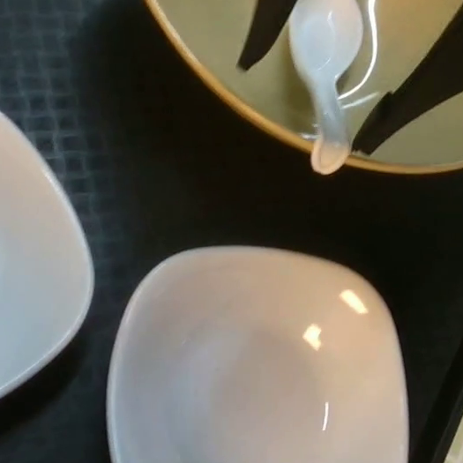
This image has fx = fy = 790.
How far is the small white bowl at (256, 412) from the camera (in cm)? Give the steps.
Physical span ≈ 12.7 cm
Opposite edges: (108, 395), (406, 395)
Apparent span = 406 − 108 = 298 px
Depth = focal length × physical span / apparent span = 790 × 12.7 / 298 = 33.7 cm
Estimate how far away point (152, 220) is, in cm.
36.5
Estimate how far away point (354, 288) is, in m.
0.362
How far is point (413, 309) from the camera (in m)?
0.399
